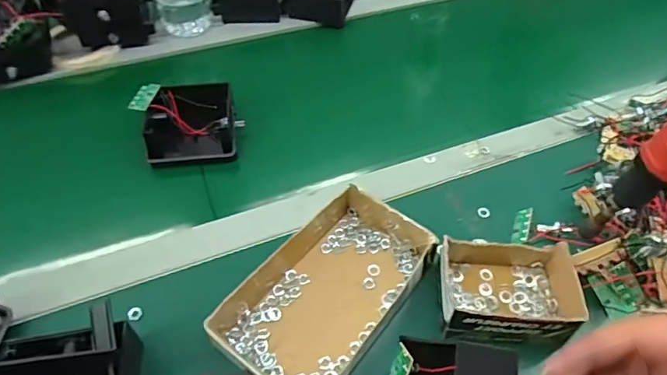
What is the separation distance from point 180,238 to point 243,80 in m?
0.337

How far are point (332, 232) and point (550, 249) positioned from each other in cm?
19.3

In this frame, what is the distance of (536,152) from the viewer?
0.529 m

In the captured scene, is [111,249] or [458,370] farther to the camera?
[111,249]

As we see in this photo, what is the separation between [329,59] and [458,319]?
0.510 m

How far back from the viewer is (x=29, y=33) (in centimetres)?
58.1

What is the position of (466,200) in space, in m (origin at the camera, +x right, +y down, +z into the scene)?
(0.134, 0.013, 0.475)

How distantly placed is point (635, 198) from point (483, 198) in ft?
0.528

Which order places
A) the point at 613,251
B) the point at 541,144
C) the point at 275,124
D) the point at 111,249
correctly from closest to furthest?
the point at 613,251
the point at 111,249
the point at 541,144
the point at 275,124

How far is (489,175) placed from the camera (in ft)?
1.652

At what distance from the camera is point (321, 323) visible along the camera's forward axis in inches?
15.58

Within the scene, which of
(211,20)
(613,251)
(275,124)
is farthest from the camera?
(275,124)

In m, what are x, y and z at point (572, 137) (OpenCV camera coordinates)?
(0.274, -0.058, 0.535)

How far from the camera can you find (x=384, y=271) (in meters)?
0.424

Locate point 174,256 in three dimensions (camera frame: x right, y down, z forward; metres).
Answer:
(-0.144, 0.063, 0.449)

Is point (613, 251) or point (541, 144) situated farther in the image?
point (541, 144)

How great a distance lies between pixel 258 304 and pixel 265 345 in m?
0.037

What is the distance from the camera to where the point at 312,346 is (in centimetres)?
38.3

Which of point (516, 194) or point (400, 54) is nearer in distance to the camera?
point (516, 194)

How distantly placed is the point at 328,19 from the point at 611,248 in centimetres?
48.8

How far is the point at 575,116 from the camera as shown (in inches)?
21.69

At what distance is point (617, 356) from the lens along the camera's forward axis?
0.230 meters

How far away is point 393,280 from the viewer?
16.44 inches
